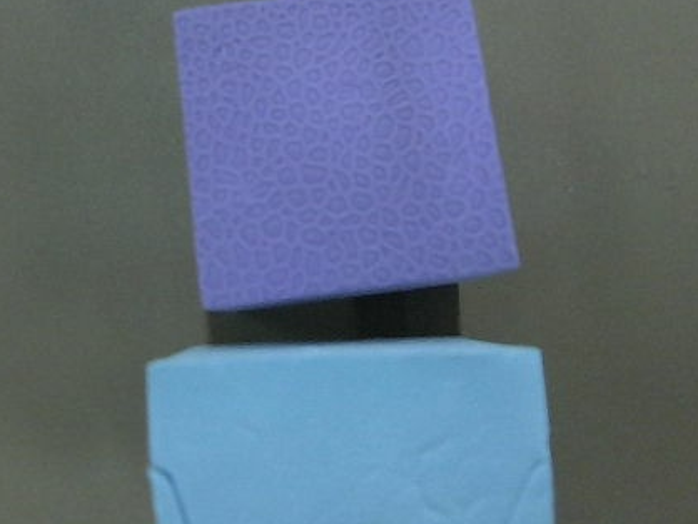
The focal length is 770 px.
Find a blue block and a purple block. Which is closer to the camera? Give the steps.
Blue block: at (348, 451), depth ≈ 12.6 cm
Purple block: at (334, 144), depth ≈ 14.9 cm
Compare the depths: 12.6 < 14.9
Closer to the camera: blue block
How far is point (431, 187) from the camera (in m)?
0.15
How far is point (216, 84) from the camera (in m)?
0.15
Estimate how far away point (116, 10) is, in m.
0.22
